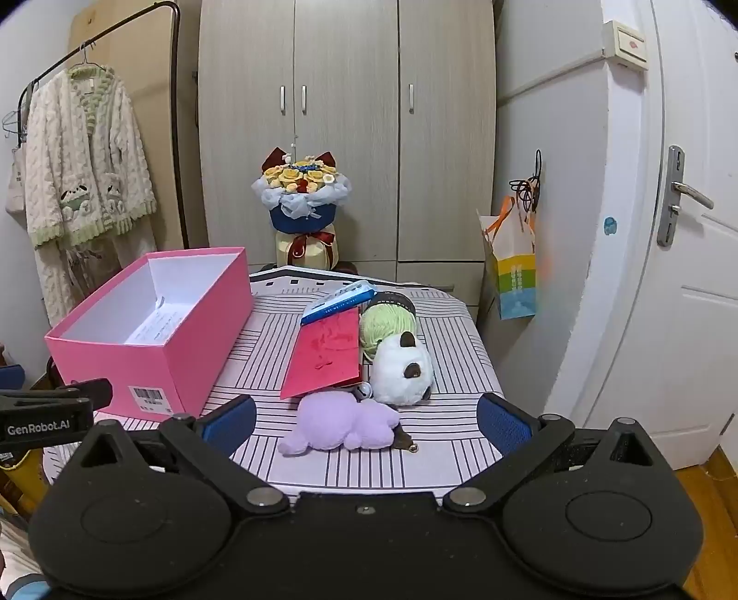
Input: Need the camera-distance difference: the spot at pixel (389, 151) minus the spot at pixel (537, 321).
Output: 8.6 in
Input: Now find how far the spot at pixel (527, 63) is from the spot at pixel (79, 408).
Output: 47.7 in
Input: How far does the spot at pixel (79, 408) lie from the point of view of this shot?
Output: 4.5 in
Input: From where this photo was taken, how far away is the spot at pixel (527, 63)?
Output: 29.3 in
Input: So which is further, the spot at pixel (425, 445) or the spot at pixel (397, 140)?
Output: The spot at pixel (397, 140)
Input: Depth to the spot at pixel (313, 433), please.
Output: 12.5 in
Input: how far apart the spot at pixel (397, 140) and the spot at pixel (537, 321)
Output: 29.0 in
